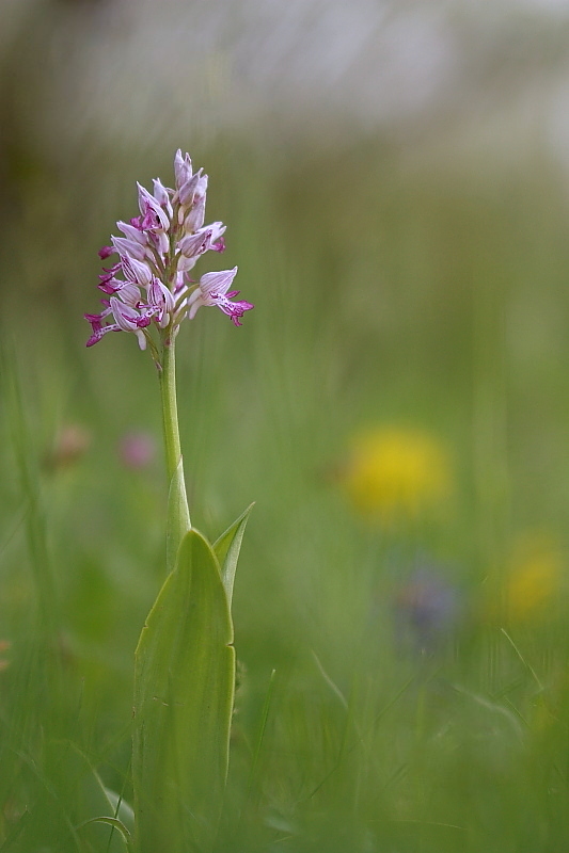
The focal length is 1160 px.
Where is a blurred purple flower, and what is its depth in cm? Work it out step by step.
Location: (427, 608)
Edge pixels: (424, 650), (429, 566)
Span in pixels = √((429 − 424)² + (650 − 566)²) = 84 px
True span ≈ 3.8 cm
Distance = focal length × true span ÷ span in pixels = 1160 × 3.8 ÷ 84 = 52.5 cm
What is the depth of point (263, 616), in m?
0.585
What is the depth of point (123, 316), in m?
0.381
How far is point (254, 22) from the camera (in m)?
0.520
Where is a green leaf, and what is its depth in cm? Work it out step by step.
Location: (176, 516)
Edge pixels: (169, 573), (180, 456)
Span in pixels = √((180 − 169)² + (573 − 456)²) = 118 px
True span ≈ 3.6 cm
Distance = focal length × true span ÷ span in pixels = 1160 × 3.6 ÷ 118 = 35.4 cm
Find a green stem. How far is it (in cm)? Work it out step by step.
Location: (172, 455)
Edge pixels: (168, 340), (172, 566)
Span in pixels = √((172 − 168)² + (566 − 340)²) = 226 px
True span ≈ 7.1 cm
Distance = focal length × true span ÷ span in pixels = 1160 × 7.1 ÷ 226 = 36.4 cm
